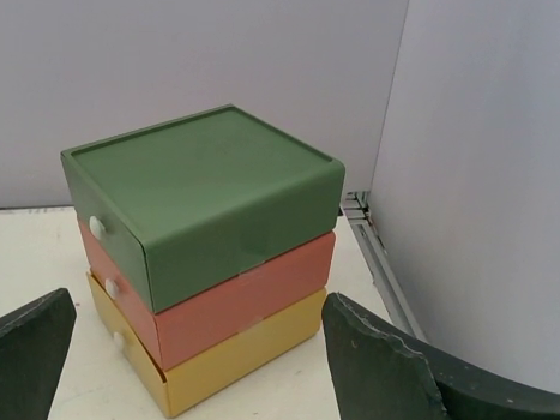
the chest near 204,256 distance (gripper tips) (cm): 22
